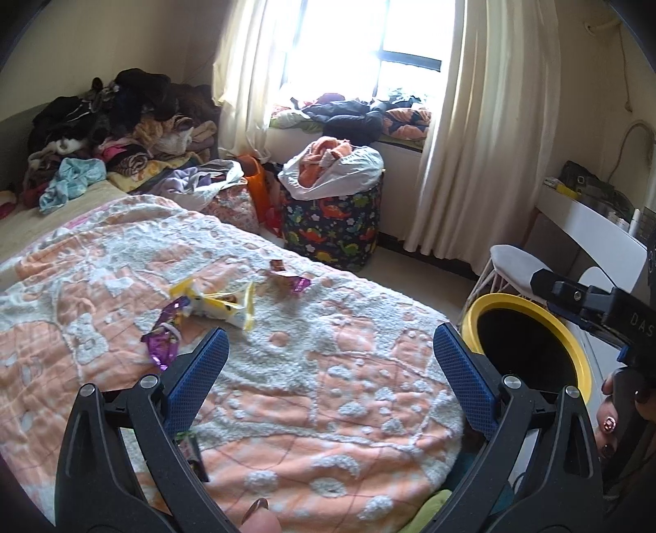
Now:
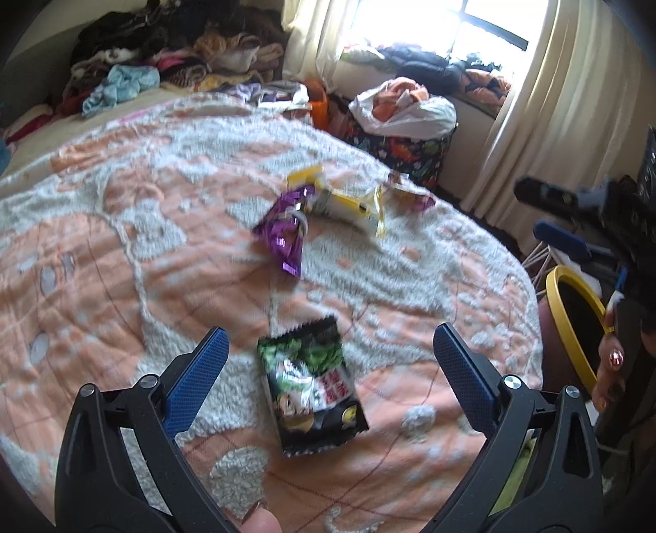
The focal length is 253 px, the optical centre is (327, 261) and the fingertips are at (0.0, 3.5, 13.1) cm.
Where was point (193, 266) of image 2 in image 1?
[111, 368]
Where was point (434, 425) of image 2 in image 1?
[280, 487]
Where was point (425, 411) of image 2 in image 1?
[265, 475]
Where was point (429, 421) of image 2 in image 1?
[271, 483]
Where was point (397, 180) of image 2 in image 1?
[279, 266]
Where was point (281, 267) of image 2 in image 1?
[161, 368]
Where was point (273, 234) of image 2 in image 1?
[151, 345]
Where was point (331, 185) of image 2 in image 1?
[208, 289]
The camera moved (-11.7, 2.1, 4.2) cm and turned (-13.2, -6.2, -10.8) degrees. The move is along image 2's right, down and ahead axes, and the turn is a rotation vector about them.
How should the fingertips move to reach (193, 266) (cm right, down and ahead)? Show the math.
Same point in image 1: (111, 368)
Lens distortion: too large to triangulate
Depth: about 16.9 cm
Right of the camera: about -10.0 cm
Down from the camera: about 0.4 cm
From the fingertips = (right, down, depth) - fingertips = (-10.0, 0.4, 16.9) - (0.0, 3.5, 13.1) = (-10.0, -3.1, 3.8) cm
Between the fingers? no
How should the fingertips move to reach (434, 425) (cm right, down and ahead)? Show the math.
Same point in image 1: (280, 487)
Lens distortion: too large to triangulate
Depth: about 12.8 cm
Right of the camera: about 6.9 cm
Down from the camera: about 10.7 cm
From the fingertips = (right, down, depth) - fingertips = (6.9, 10.7, 12.8) - (0.0, 3.5, 13.1) = (6.9, 7.2, -0.3) cm
Between the fingers? no
